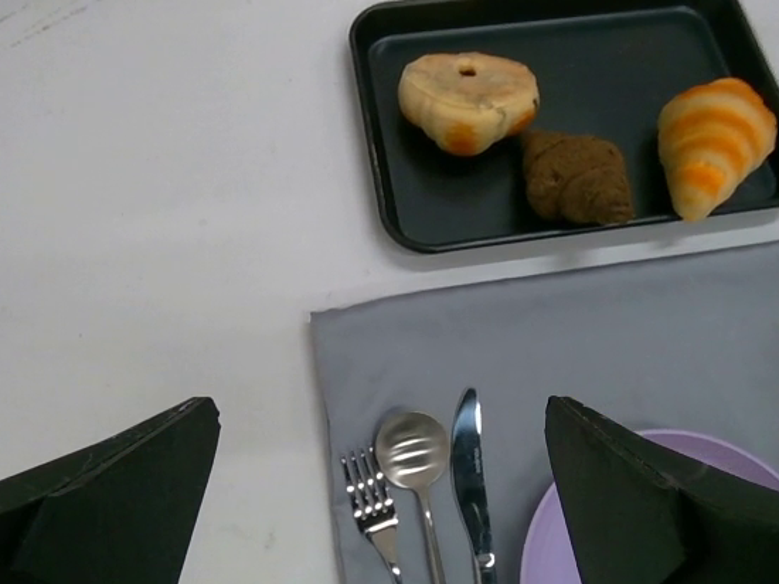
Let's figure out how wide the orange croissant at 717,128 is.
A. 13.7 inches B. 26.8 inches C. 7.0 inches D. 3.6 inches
D
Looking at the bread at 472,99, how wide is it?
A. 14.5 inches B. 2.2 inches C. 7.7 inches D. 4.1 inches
D
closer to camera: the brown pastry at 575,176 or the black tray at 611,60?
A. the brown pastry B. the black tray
A
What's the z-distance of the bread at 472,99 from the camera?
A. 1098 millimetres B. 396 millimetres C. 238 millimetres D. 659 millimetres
B
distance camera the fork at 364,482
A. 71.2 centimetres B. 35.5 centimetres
B
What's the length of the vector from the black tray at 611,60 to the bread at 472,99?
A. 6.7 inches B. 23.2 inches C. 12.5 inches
A
